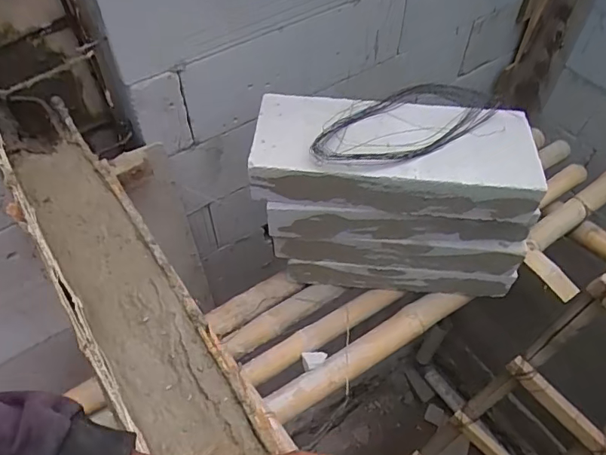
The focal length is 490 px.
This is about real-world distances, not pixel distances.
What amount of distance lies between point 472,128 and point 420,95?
12.2 centimetres

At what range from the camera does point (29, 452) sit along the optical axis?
0.283 meters

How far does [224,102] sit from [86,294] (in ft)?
2.240

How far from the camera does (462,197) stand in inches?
35.49

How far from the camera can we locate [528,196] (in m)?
0.884

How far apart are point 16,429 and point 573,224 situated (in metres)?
1.433

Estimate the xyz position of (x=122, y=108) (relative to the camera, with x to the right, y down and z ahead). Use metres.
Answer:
(-0.376, -0.249, 1.019)

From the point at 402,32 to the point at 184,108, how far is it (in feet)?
2.090

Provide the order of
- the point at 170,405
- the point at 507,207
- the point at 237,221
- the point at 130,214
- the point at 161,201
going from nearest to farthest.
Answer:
the point at 170,405 → the point at 130,214 → the point at 507,207 → the point at 161,201 → the point at 237,221

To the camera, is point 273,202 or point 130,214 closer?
point 130,214

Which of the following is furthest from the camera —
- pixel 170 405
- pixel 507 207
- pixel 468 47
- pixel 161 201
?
pixel 468 47

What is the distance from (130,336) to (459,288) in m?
0.821

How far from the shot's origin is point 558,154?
1.533m

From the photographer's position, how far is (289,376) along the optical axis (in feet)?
3.558

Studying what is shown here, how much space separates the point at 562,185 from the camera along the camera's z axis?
1437 mm

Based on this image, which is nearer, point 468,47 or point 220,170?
point 220,170

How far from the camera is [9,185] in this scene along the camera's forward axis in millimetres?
657

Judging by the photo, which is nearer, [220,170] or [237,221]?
[220,170]

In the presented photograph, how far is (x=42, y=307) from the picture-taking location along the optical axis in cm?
113.2

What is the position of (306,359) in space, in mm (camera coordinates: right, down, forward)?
(8, 297, 1097)

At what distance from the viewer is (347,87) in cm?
130.8

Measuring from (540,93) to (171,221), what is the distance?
144.9 centimetres

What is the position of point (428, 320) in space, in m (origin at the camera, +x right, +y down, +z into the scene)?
(0.295, 0.219, 1.149)
